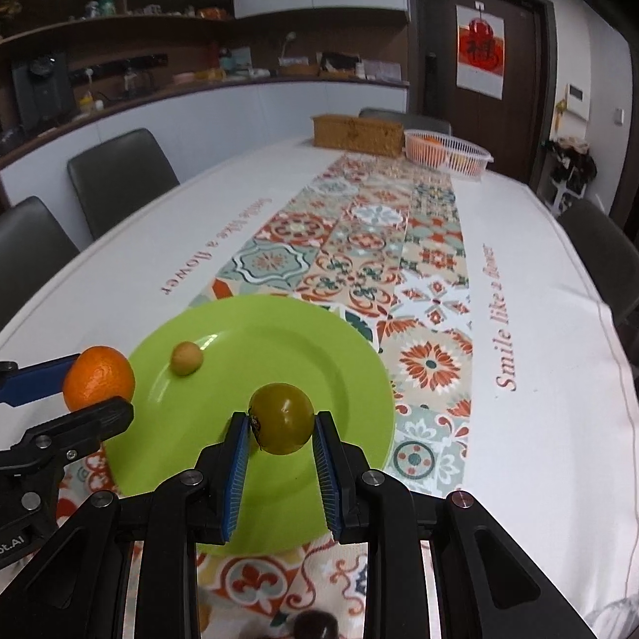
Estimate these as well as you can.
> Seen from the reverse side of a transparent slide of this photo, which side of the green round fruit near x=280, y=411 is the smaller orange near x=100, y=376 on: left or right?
right
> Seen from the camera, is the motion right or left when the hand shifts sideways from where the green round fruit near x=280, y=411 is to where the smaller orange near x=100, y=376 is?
left
